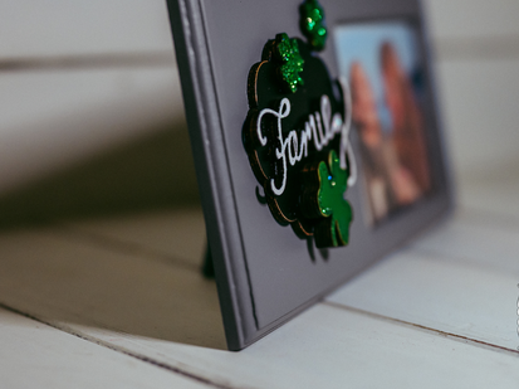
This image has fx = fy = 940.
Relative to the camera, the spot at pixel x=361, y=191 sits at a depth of twenty-five inches.
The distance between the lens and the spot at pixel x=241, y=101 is twenty-one inches.
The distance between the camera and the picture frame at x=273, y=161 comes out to twenty-two inches.
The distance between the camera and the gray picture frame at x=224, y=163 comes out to twenty-one inches.
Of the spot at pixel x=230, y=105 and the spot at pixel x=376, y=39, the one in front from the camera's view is the spot at pixel x=230, y=105.
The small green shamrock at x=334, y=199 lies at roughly twenty-three inches from the camera.
